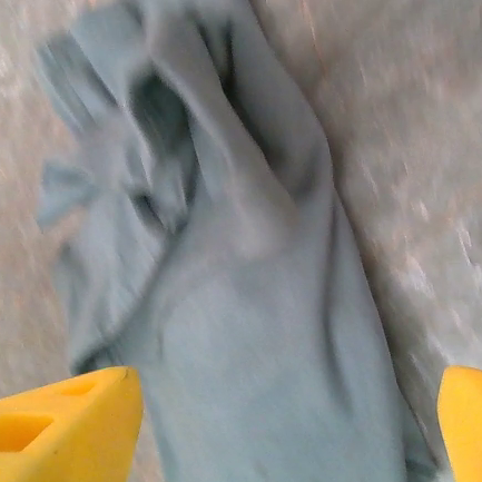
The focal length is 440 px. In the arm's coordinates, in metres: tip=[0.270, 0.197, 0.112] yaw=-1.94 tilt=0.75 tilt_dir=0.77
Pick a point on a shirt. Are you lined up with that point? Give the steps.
Shirt: pixel (251, 327)
Going straight down, the gripper lands at: (455, 282)
Offset right in the image ≈ -0.078 m
Offset up in the image ≈ -0.029 m
Image right, in the arm's axes = (cos(yaw), sin(yaw)) = (cos(-1.94), sin(-1.94)) = (-0.361, -0.933)
Image up, in the arm's axes = (-sin(yaw), cos(yaw)) = (0.933, -0.361)
Move = offset right · image right + offset up · image up = -0.078 · (-0.361, -0.933) + (-0.029) · (0.933, -0.361) = (0.001, 0.083) m
Target = tip + move = (0.270, 0.197) + (0.001, 0.083) = (0.271, 0.280) m
Length of the move = √(0.001² + 0.083²) = 0.083 m
Lined up (within 0.02 m)? 0.083 ≥ 0.02, so no
